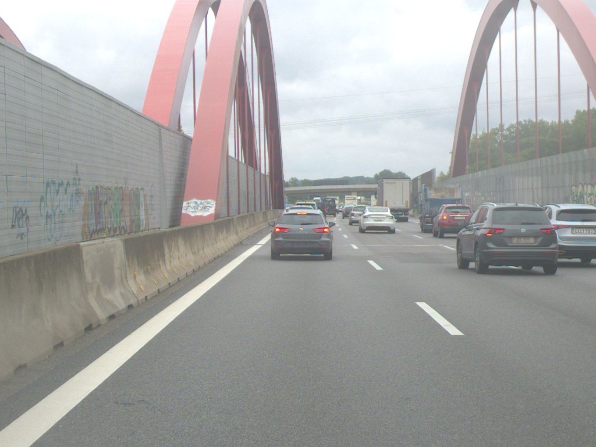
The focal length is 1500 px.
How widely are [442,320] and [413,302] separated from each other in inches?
152

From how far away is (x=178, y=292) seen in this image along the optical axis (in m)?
26.1

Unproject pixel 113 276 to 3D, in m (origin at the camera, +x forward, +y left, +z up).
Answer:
(19.65, 2.41, -0.69)

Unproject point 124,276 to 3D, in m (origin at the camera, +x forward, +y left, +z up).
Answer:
(20.84, 2.40, -0.73)

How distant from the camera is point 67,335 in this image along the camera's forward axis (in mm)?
15632

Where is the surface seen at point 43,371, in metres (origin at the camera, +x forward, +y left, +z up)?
(13.71, 2.32, -1.34)

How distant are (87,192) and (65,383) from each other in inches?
940

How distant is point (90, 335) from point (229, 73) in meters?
57.4

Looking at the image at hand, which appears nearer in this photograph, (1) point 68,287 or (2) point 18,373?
(2) point 18,373

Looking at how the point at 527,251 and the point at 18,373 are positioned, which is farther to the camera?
the point at 527,251

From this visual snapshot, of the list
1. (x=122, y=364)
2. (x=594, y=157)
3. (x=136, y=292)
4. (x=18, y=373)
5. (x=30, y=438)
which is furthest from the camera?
(x=594, y=157)

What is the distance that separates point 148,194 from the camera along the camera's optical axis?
49561 millimetres

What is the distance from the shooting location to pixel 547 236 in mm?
32445

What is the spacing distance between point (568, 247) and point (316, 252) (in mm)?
9283

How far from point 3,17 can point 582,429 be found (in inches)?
386

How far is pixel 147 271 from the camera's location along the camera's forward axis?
23.3 meters

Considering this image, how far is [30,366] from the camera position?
531 inches

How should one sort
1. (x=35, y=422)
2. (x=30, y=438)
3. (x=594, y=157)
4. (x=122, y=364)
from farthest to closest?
(x=594, y=157), (x=122, y=364), (x=35, y=422), (x=30, y=438)

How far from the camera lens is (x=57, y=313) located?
15712 millimetres

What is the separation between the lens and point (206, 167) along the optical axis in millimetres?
64543

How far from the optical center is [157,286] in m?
23.8

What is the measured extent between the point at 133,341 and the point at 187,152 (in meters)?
47.2

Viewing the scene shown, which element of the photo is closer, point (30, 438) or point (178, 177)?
point (30, 438)
